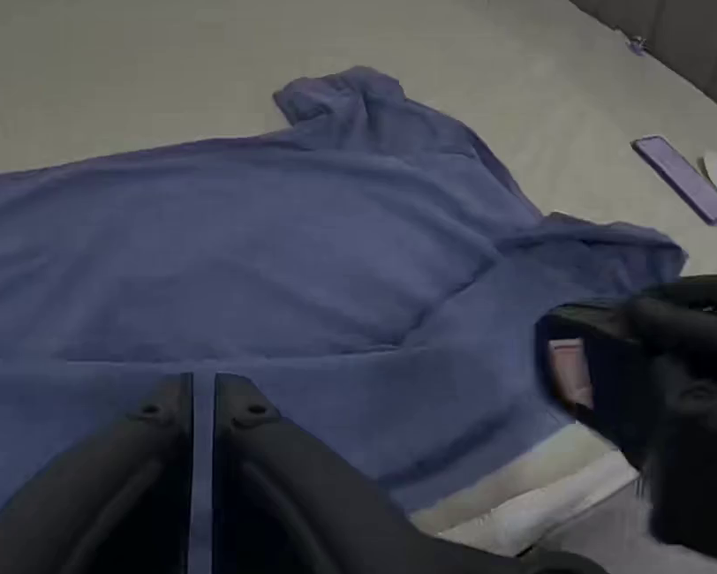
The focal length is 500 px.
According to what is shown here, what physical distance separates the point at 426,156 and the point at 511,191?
90 millimetres

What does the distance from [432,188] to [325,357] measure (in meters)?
0.207

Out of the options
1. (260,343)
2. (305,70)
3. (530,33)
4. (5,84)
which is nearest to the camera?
(260,343)

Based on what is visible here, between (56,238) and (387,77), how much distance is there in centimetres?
42.1

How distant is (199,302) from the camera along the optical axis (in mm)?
315

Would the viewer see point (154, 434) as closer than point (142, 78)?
Yes

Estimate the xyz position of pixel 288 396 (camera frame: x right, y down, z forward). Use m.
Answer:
(-0.038, 0.063, 0.286)

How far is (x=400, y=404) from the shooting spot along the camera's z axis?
0.997ft

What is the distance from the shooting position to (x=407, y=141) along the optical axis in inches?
19.47

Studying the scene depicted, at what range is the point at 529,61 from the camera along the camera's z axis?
728 millimetres

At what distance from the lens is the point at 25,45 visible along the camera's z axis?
1.634ft

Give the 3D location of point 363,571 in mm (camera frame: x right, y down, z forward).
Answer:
(3, 37, 61)

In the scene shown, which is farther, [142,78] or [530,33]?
[530,33]

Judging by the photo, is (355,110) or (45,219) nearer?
(45,219)

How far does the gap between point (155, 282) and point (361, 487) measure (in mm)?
273

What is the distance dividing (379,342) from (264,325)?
75 millimetres

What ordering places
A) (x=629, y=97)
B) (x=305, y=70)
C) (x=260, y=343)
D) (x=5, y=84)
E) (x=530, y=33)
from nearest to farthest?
(x=260, y=343)
(x=5, y=84)
(x=305, y=70)
(x=629, y=97)
(x=530, y=33)

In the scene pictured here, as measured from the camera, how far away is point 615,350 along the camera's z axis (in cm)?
14.9

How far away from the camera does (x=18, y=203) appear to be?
322 millimetres

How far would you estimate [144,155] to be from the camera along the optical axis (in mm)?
395

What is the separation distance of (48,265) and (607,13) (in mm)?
1114

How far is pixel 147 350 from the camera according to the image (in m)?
0.281

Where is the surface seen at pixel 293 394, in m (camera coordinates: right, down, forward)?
(-0.035, 0.062, 0.287)
